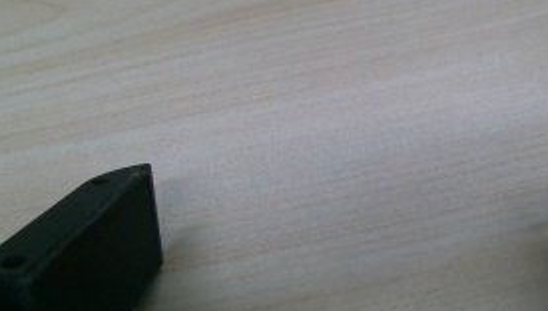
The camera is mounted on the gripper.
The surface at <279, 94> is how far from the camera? about 0.123m
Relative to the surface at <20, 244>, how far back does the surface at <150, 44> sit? about 0.068m
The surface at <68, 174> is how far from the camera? about 0.119m
